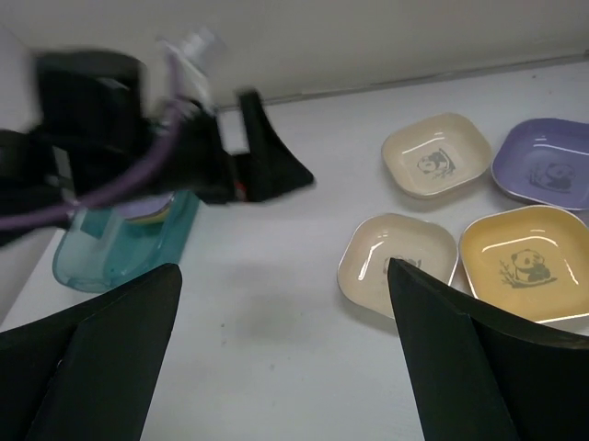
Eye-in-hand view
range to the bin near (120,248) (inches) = 29
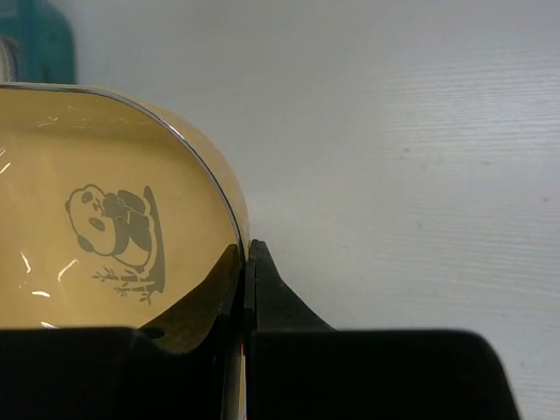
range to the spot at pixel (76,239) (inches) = 7
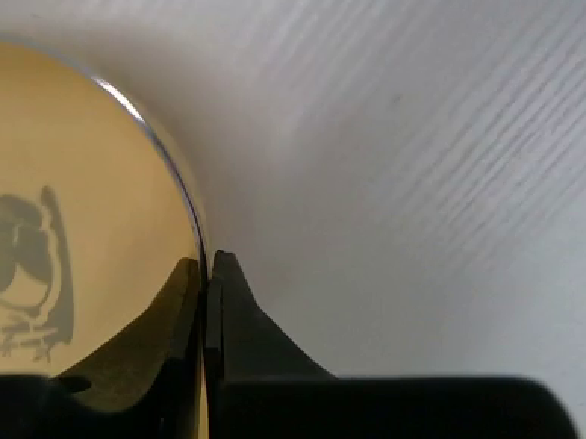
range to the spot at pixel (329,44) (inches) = 6
